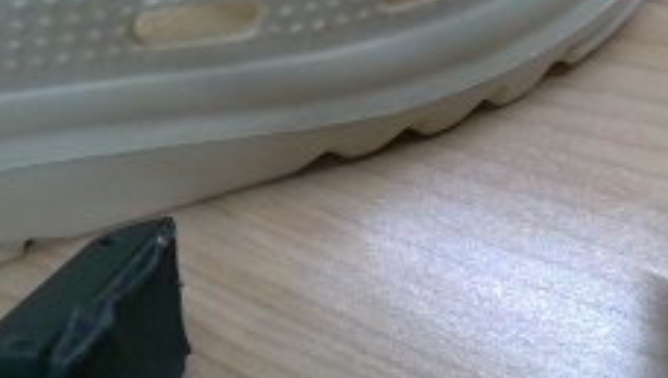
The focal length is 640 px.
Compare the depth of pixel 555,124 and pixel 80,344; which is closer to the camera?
Pixel 80,344.
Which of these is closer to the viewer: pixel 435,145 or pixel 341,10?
Pixel 341,10.
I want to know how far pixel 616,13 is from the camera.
117 mm.
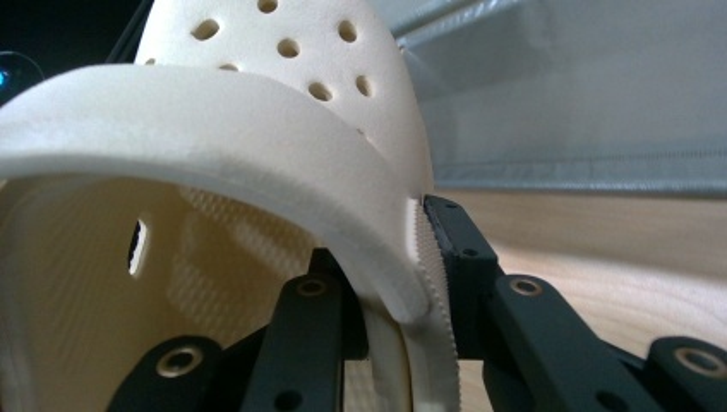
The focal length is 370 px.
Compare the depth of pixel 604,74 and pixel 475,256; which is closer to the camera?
Pixel 475,256.
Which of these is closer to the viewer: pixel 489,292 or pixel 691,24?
Pixel 489,292.
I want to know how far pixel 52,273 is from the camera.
80 mm.
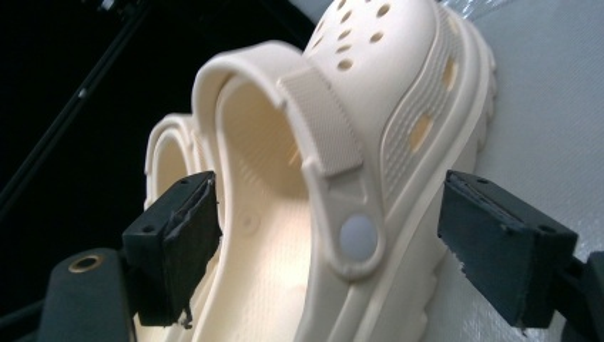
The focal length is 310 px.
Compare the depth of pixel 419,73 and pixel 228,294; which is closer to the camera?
Pixel 419,73.
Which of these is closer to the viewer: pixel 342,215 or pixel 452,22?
Pixel 342,215.
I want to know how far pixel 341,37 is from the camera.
151 mm.
